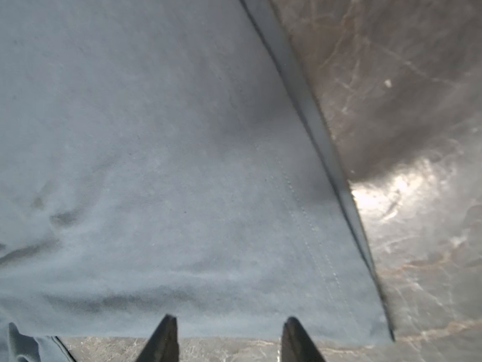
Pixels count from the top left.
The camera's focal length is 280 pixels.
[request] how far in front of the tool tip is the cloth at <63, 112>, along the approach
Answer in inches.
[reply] Around 3.5in forward.
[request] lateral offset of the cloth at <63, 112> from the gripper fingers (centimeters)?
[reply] Something like 9.0cm left.
